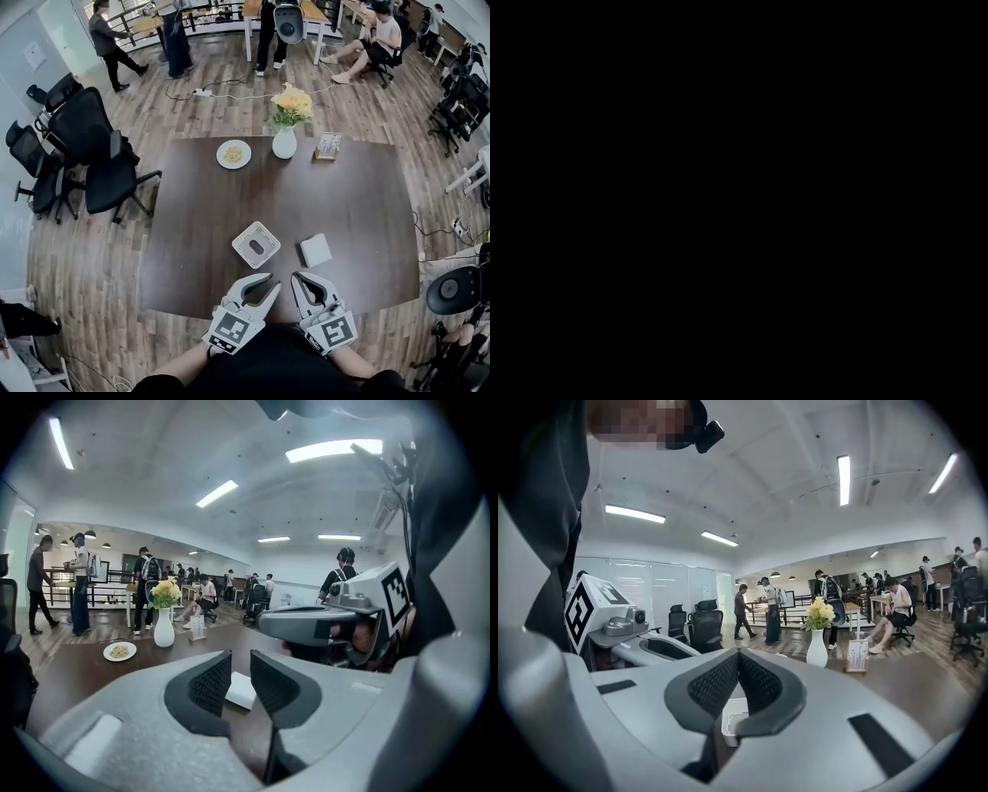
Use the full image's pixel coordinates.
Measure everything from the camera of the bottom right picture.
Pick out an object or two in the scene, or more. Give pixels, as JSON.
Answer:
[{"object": "holder", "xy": [732, 725]}]

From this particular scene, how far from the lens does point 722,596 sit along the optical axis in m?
4.457

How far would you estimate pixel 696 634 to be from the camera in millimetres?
1529

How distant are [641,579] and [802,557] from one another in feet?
15.125

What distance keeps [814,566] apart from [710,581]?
4.030 meters

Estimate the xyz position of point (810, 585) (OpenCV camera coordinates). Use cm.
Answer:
(274.3, -31.1, 420.3)

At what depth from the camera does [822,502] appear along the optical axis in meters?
2.141

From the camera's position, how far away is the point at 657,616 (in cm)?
259.9

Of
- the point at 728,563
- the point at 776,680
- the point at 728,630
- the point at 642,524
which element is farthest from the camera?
the point at 728,563

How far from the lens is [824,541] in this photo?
2.791m

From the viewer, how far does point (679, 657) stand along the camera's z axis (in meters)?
0.140

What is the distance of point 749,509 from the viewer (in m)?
2.929

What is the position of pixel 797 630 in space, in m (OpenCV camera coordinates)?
(1.678, 1.126, 3.188)

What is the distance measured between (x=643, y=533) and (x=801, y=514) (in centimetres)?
471.5

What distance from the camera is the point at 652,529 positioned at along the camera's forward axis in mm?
2581

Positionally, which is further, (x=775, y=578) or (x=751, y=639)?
(x=775, y=578)

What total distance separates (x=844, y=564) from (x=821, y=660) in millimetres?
4573
